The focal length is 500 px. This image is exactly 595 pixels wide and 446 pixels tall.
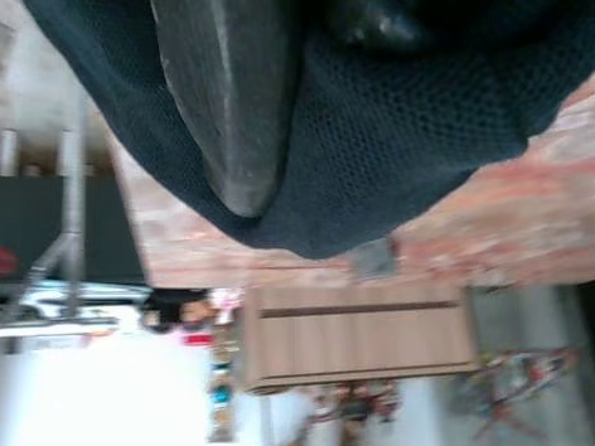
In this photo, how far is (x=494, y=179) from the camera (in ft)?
1.712

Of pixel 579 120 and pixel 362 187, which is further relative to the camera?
pixel 579 120

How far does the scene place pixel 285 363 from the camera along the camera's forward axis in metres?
1.234

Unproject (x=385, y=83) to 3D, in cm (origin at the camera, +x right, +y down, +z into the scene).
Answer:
(1.3, -2.0, 7.6)

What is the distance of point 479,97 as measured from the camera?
0.243 feet

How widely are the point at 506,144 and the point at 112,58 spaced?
0.215ft

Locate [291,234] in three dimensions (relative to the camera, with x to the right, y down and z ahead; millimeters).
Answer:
(-1, 3, 113)

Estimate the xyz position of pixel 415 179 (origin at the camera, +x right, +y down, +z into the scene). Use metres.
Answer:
(0.017, -0.006, 0.075)

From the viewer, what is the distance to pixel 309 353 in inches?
49.37

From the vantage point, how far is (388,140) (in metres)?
0.075

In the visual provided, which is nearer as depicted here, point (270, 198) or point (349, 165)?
point (349, 165)

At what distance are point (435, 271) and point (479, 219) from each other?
22.9 cm

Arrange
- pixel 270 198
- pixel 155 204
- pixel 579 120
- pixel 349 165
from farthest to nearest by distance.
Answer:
1. pixel 155 204
2. pixel 579 120
3. pixel 270 198
4. pixel 349 165

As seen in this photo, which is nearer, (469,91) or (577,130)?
(469,91)

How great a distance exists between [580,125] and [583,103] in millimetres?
35

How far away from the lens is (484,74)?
0.074 meters

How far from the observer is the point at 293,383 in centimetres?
122.7

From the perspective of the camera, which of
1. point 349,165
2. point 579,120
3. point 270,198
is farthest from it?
point 579,120

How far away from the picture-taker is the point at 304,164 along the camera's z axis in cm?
7.9

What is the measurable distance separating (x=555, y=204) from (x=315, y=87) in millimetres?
613

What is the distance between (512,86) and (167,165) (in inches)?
2.91

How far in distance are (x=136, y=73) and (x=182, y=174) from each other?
3.5 centimetres

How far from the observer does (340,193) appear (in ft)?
0.266
